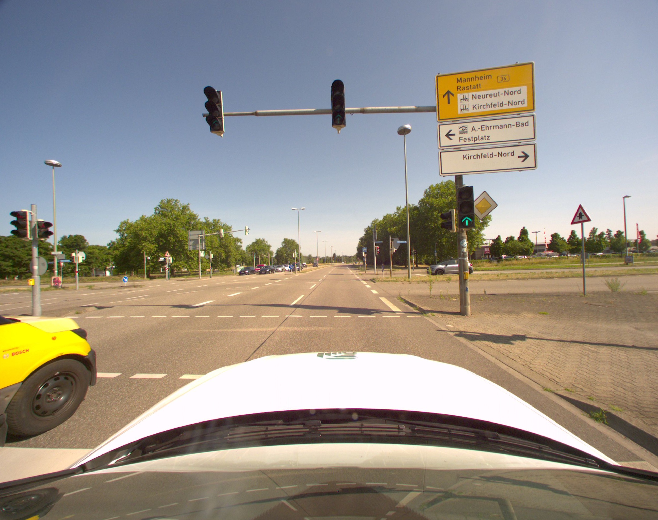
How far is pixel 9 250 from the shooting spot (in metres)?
50.3

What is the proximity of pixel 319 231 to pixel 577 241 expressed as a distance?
7669cm

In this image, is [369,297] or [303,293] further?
[303,293]

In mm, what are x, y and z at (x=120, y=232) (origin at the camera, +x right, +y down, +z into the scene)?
(-48796, -5953, 56352)

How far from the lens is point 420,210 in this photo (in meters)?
48.7

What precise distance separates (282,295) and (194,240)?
93.7 feet

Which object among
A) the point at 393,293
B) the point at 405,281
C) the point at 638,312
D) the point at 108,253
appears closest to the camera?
the point at 638,312

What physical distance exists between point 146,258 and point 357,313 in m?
51.9

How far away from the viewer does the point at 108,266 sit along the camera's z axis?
66.8 m

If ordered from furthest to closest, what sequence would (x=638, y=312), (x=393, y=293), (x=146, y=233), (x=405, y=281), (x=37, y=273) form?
(x=146, y=233), (x=405, y=281), (x=393, y=293), (x=37, y=273), (x=638, y=312)

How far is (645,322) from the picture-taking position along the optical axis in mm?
5837

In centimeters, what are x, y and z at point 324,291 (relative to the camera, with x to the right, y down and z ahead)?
(-48, 176, 1336)

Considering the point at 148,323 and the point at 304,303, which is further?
the point at 304,303

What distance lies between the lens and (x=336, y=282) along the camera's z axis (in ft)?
61.5

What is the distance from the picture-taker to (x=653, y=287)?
466 inches

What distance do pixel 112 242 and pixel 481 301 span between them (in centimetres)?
7574

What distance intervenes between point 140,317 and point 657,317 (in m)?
14.1

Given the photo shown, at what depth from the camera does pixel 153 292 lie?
1605 centimetres

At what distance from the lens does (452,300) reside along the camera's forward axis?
362 inches

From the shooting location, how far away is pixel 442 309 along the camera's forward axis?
7.44 metres

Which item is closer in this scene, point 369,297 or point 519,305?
point 519,305

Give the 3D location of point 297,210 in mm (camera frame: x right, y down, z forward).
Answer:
(-5937, -7756, 39938)

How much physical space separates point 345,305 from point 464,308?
377 centimetres
